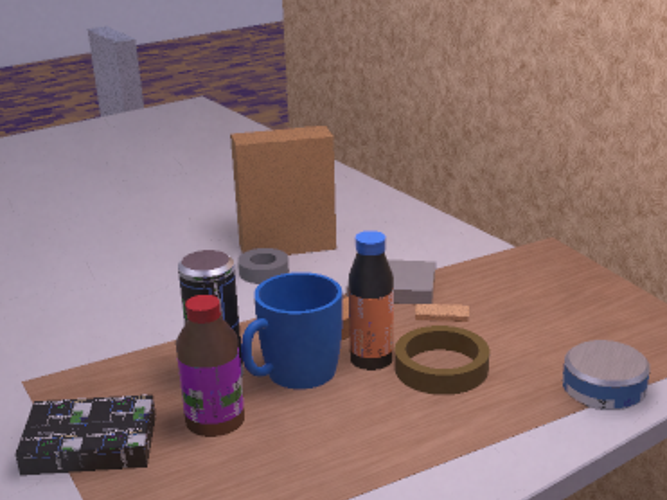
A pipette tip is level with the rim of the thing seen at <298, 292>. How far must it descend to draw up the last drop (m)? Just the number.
0.089
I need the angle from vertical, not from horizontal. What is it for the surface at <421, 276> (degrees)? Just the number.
90
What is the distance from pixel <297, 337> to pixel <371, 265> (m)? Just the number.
0.102
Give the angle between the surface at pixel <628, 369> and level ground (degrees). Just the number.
1
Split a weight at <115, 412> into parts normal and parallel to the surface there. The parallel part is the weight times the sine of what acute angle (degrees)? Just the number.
0
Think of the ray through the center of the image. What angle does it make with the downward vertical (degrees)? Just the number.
64
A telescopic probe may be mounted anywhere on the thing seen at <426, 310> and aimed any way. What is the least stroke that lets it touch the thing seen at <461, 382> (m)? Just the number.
0.051
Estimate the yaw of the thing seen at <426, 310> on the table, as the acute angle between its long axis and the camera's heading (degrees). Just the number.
82
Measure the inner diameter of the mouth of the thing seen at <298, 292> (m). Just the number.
0.078
